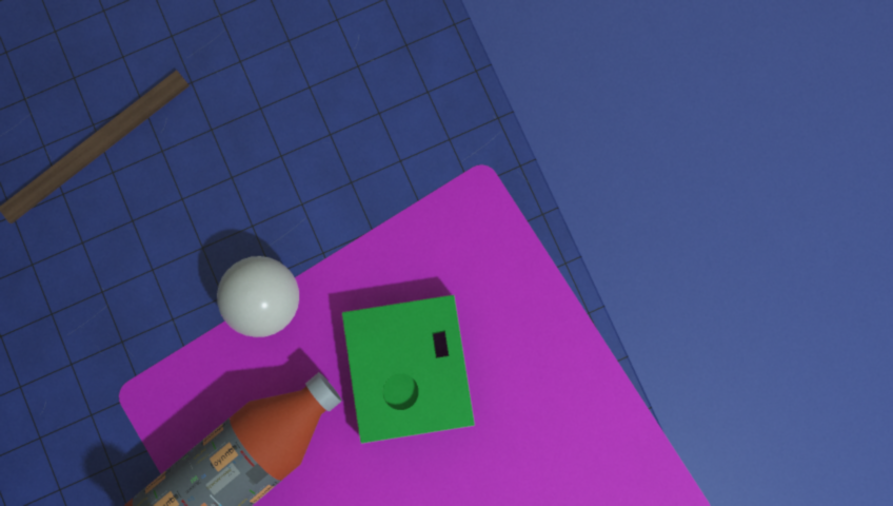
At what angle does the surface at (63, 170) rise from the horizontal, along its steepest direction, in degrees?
0 degrees.

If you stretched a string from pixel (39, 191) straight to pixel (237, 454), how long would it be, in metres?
0.299 m.

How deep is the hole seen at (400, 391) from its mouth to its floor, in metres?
0.009 m.

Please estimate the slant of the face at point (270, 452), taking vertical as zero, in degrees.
69 degrees.

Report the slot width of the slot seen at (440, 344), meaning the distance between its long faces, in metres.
0.011 m.

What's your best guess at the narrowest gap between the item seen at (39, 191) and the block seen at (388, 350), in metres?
0.247 m.

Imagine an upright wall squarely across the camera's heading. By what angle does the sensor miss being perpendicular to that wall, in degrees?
7 degrees.

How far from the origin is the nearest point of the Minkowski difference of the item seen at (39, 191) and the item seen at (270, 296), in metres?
0.162 m.

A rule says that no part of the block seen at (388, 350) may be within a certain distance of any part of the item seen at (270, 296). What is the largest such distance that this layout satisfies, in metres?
0.037 m.

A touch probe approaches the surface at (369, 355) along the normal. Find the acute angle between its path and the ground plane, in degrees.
90 degrees.

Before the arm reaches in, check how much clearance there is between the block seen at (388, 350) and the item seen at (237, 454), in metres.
0.010 m.

